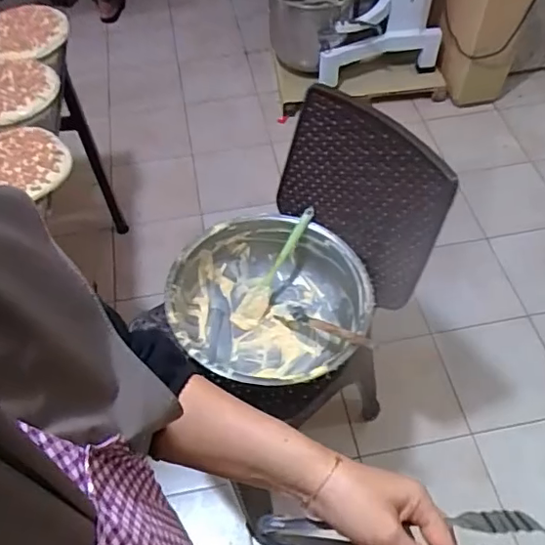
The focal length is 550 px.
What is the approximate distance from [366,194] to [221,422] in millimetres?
710

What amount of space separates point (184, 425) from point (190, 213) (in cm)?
167.8

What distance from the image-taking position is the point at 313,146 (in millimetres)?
1090

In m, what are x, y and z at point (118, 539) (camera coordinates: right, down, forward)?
(-0.067, 0.116, 0.240)

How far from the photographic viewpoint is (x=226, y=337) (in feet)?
3.80

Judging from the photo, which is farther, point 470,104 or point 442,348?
point 470,104

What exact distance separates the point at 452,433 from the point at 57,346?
4.491ft

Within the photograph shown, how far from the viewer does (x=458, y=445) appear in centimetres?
142.7

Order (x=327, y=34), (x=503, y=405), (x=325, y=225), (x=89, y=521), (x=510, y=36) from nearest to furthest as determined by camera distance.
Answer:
(x=89, y=521), (x=325, y=225), (x=503, y=405), (x=510, y=36), (x=327, y=34)

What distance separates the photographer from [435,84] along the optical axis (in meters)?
2.37

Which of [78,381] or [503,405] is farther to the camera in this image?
[503,405]

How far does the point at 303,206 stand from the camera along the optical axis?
118.6 centimetres

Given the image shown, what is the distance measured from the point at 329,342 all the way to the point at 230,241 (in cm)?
31.0

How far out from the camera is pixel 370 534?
15.12 inches

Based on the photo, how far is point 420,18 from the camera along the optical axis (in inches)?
87.37

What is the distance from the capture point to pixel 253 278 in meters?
1.24

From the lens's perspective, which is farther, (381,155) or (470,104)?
(470,104)

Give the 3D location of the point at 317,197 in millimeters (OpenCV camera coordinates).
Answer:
(94, -155, 1149)

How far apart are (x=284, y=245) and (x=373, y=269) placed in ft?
0.69

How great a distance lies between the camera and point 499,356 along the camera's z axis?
63.69 inches

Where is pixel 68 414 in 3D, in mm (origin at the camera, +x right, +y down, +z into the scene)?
(-94, 66, 255)

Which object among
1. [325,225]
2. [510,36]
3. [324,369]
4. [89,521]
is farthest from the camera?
[510,36]

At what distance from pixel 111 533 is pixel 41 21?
4.765 feet
